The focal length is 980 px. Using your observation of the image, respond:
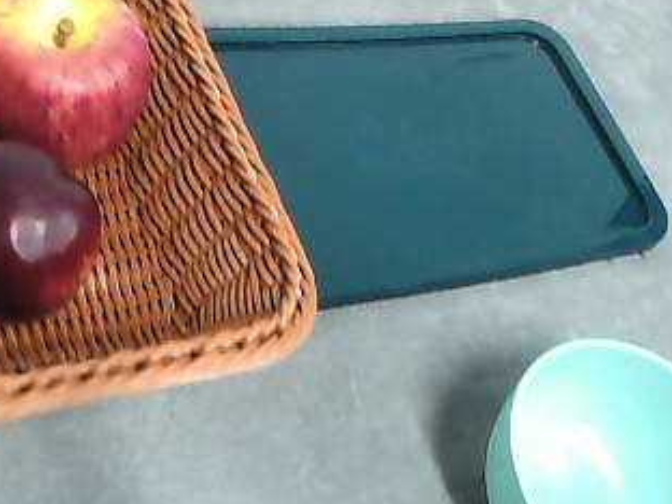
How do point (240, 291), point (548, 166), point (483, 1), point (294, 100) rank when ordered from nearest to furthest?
point (240, 291)
point (294, 100)
point (548, 166)
point (483, 1)

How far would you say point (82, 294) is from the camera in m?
0.390

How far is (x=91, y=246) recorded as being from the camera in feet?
1.140

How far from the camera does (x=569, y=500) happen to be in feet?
1.460

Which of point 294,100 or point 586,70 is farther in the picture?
point 586,70

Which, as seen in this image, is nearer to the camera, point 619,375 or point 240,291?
point 240,291

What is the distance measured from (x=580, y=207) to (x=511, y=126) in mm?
60

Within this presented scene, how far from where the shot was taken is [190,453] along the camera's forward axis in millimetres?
381

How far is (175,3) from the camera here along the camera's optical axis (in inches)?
16.68

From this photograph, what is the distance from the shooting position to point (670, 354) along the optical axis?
52.4cm

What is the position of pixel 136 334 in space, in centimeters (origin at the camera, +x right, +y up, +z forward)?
(-8.0, -3.3, 38.9)

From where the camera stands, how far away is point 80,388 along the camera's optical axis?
31.1cm

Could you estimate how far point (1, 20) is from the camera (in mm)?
369

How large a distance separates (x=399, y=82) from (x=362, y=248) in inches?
4.76

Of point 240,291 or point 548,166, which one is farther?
point 548,166

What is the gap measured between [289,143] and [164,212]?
0.321 feet

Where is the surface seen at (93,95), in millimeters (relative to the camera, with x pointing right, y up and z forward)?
(-91, 59, 370)

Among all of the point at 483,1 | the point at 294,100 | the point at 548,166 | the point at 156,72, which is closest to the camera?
the point at 156,72

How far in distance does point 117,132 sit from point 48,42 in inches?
1.70

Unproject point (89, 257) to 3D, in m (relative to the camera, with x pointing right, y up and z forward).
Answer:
(-0.089, -0.002, 0.351)

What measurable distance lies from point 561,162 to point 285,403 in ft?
0.791

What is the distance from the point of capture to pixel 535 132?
1.877 ft

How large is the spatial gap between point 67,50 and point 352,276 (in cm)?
16.4
